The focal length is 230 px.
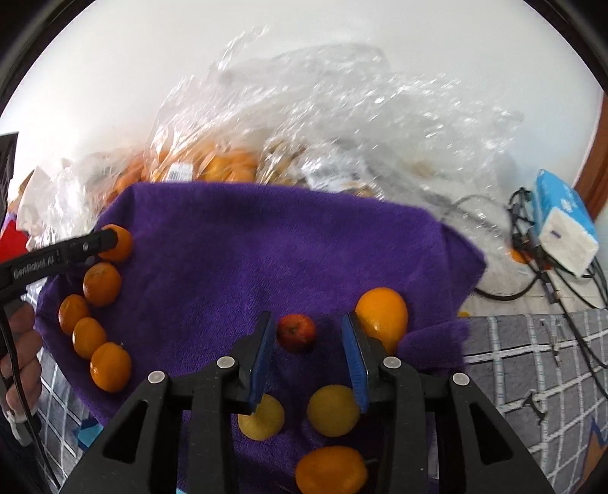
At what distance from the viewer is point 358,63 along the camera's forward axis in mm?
183

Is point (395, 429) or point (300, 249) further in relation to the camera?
point (300, 249)

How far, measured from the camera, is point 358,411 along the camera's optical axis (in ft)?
0.30

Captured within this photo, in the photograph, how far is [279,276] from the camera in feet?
0.54

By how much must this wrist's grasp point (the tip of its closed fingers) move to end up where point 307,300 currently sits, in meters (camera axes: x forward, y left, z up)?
(0.022, 0.002, 0.009)

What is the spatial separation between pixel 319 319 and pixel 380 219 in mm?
81

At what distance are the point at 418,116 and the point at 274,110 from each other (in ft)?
0.51

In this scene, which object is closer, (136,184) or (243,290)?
(243,290)

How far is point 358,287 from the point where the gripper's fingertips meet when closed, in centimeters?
4.3

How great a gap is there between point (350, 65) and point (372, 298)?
0.24 meters

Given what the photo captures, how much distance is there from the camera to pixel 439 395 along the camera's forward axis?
60mm

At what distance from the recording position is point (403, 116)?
179 mm

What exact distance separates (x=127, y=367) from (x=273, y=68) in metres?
0.31

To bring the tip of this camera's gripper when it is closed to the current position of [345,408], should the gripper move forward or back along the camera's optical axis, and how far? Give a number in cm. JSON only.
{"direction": "back", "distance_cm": 3.9}

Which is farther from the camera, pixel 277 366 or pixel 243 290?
pixel 243 290

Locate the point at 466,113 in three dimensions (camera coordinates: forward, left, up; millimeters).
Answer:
(145, -142, 131)

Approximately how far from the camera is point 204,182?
0.645ft

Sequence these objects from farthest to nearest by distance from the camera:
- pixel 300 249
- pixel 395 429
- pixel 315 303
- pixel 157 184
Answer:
1. pixel 157 184
2. pixel 300 249
3. pixel 315 303
4. pixel 395 429

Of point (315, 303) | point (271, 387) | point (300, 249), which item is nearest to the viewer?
point (271, 387)

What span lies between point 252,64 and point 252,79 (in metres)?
0.02

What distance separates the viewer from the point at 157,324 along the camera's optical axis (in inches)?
5.57

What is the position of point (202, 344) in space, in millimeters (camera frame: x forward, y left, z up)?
(134, 69, -56)

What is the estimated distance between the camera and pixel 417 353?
9.3 centimetres

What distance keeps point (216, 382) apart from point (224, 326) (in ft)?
0.27

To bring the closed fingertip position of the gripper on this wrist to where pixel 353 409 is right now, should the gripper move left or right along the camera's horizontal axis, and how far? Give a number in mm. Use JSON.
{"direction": "right", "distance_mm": 19}

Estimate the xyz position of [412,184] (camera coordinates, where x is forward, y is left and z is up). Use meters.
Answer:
(0.200, -0.098, 0.071)

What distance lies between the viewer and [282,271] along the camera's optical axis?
167mm
